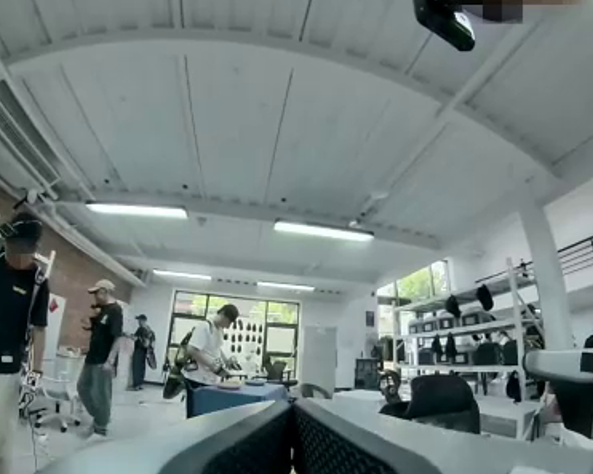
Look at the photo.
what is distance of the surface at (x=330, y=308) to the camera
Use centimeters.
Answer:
619.8 cm
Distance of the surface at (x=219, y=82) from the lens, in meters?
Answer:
1.633 m
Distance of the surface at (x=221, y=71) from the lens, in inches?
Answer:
61.2 in
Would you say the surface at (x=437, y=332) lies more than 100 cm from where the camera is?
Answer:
yes
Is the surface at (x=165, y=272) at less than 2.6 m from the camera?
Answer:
no
